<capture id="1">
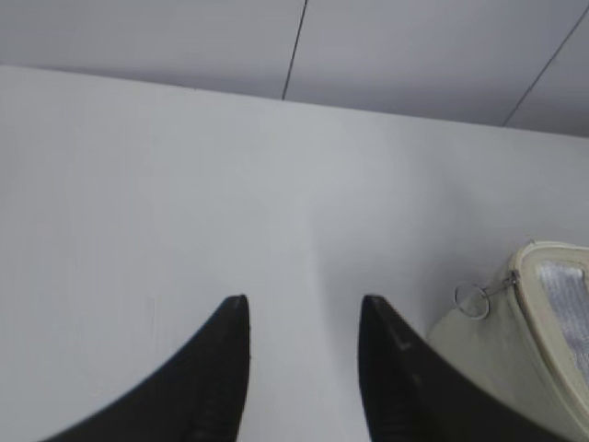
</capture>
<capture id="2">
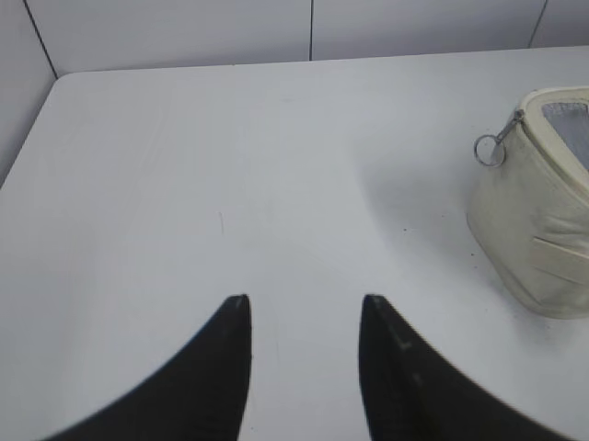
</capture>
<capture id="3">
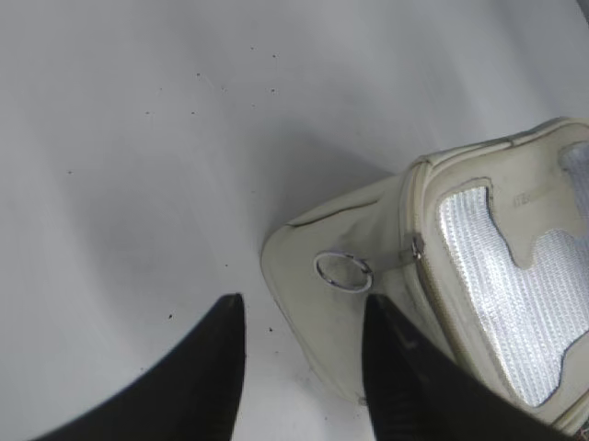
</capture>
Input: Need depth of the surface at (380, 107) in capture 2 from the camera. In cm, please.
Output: 61.8 centimetres
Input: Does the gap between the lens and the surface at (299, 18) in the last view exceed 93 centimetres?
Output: no
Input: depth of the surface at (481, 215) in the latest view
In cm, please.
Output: 21.4 centimetres
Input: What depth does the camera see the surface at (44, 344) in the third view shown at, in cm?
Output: 23.0 centimetres
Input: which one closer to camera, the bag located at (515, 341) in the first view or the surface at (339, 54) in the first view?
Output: the bag located at (515, 341) in the first view
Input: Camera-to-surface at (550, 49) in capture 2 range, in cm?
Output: 73.2 centimetres
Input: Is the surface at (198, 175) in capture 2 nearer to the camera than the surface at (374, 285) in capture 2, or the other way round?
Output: the surface at (374, 285) in capture 2
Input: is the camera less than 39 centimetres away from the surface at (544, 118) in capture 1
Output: no
